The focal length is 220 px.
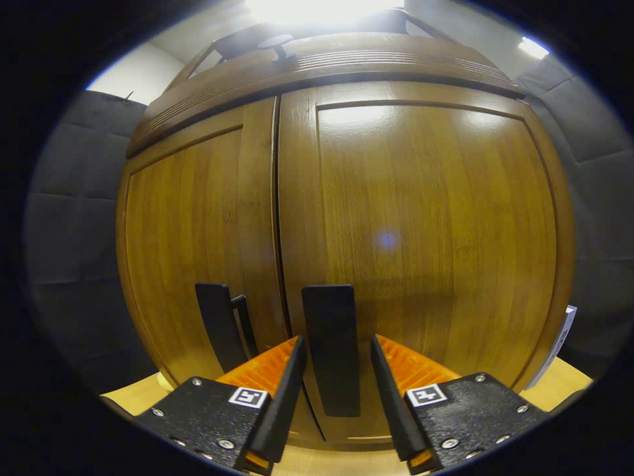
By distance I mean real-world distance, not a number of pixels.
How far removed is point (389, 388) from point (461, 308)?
8.9 cm

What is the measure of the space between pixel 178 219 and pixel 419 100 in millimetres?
248

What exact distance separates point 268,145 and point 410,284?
157mm

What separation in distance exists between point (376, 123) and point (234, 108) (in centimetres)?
13.9

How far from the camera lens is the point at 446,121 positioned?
5.00 inches

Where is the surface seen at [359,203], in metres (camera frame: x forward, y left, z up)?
(0.135, -0.028, 0.025)

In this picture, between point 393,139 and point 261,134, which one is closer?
point 393,139

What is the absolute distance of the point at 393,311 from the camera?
0.13 metres

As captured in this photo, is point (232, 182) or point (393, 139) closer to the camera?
point (393, 139)

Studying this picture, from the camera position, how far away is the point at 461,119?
0.406ft

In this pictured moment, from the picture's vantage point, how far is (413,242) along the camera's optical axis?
0.418 feet

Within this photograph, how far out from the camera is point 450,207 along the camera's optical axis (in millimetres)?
123

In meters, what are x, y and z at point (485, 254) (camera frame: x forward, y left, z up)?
(0.116, -0.120, -0.013)

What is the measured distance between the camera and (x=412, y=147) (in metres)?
0.13

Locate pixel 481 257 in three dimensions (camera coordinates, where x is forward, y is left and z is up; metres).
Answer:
(0.117, -0.116, -0.015)

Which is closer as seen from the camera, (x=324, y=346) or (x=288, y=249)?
(x=324, y=346)

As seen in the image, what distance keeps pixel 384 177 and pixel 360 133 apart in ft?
0.14

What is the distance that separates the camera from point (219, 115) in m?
0.17

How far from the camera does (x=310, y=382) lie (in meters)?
0.14

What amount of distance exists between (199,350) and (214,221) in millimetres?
151

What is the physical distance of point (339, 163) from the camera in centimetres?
13.8
